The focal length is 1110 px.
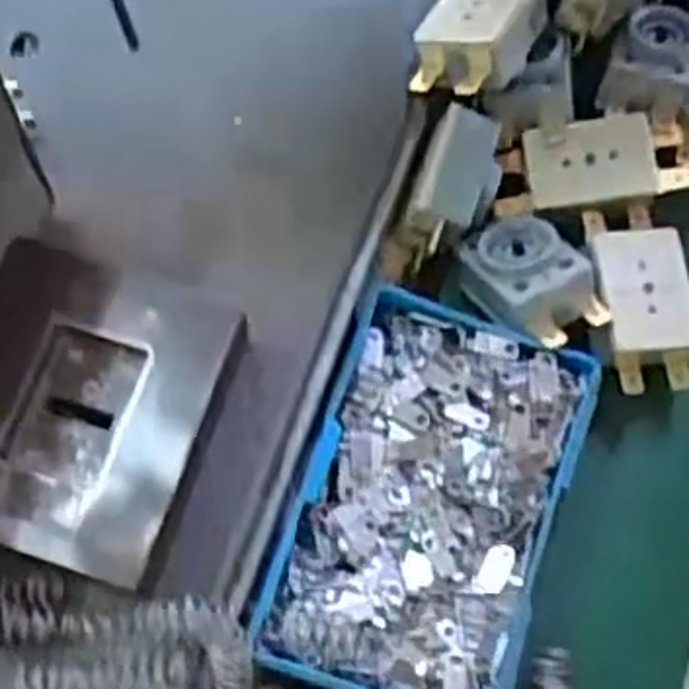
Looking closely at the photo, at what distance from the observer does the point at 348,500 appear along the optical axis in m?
0.316

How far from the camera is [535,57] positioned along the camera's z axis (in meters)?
0.362

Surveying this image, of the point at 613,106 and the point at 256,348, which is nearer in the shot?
the point at 256,348

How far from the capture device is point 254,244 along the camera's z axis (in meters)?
0.328

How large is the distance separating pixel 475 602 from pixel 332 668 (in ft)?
0.148

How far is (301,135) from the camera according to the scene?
34.7cm

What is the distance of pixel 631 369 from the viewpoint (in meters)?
0.334

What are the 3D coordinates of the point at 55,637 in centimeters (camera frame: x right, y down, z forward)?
(-7.4, 7.5, 27.6)

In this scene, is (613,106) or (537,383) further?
(613,106)

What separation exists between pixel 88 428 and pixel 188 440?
0.028 meters

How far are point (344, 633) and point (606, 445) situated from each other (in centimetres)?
10.6

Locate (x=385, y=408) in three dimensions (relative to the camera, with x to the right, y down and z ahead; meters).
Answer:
(0.012, 0.019, 0.325)

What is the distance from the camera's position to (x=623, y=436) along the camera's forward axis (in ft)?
1.144

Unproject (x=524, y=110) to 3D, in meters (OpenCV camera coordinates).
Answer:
(0.055, -0.072, 0.360)

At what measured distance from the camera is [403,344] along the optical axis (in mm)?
329

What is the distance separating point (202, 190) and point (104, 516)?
10.6 cm

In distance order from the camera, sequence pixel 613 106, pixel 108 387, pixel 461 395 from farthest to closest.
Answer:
1. pixel 613 106
2. pixel 461 395
3. pixel 108 387

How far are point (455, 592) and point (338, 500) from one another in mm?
42

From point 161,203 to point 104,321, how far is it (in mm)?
49

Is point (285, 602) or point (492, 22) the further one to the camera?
point (492, 22)

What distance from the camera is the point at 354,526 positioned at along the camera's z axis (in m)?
0.314

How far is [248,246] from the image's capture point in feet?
1.076

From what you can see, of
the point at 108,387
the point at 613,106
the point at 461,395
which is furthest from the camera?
the point at 613,106
